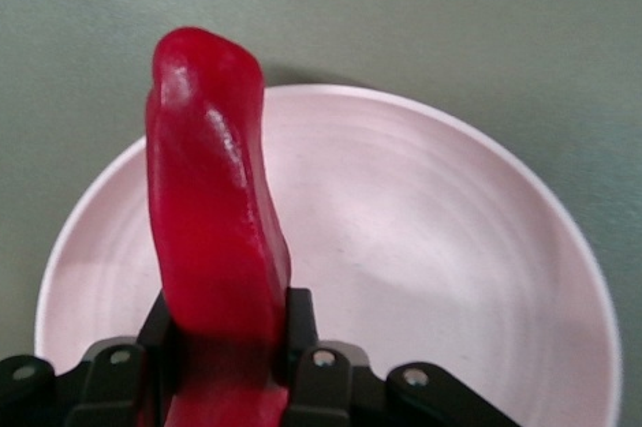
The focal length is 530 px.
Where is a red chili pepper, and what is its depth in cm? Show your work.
Location: (219, 242)
Opposite edges: (156, 248), (282, 240)
Span in the image = √((282 - 156)² + (248 - 240)²) = 126 px
Real span ≈ 3.0 cm
Distance = focal length · real span / span in the image = 530 · 3.0 / 126 = 12.6 cm
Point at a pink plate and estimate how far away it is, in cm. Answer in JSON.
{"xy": [435, 251], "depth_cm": 19.3}
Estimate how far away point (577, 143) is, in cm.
18.6
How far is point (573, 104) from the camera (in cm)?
18.5
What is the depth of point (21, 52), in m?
0.20
